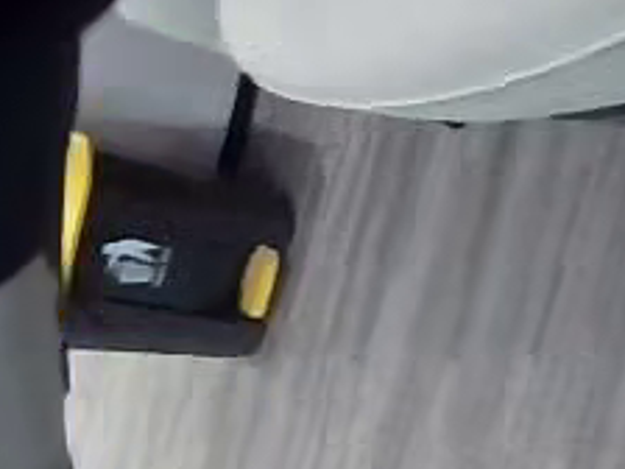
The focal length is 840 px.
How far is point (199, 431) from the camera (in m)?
1.598
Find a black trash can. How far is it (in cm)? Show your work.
Location: (171, 255)
Edge pixels: (167, 354), (182, 173)
Apparent size = √((182 − 167)² + (354 − 173)²) = 182 px
True size ≈ 30.1 cm
Depth = focal length × true size / apparent size = 840 × 30.1 / 182 = 138.9 cm
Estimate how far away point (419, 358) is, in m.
1.083
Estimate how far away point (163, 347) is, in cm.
139.3
